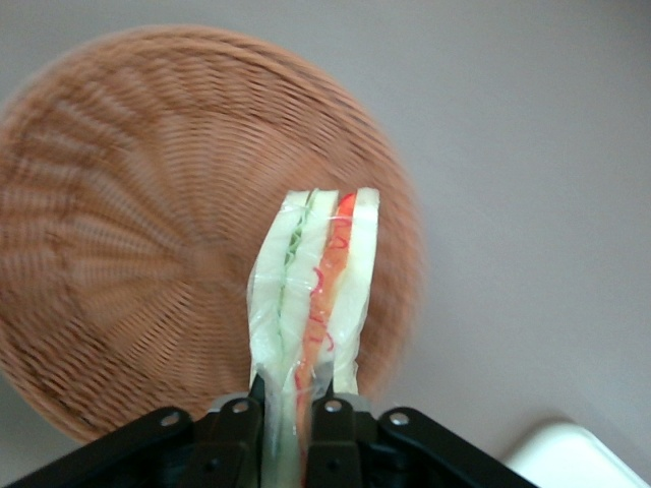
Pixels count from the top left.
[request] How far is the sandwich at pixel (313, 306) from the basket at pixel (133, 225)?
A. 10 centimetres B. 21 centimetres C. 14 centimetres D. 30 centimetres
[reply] B
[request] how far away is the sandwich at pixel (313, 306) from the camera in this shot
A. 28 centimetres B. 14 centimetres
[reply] B
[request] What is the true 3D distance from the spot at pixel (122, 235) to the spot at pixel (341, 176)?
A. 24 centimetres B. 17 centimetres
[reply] B
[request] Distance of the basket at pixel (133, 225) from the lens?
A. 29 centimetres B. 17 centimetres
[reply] A
